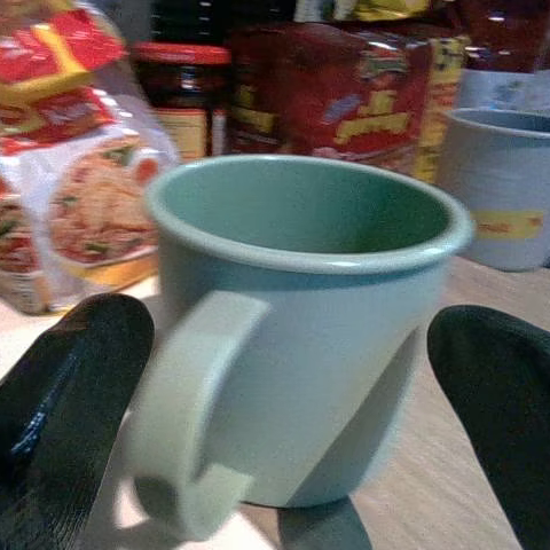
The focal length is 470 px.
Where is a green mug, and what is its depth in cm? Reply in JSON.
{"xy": [301, 262], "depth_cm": 9.3}
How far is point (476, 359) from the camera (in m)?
0.085
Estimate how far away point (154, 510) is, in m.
0.080
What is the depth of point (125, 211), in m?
0.227
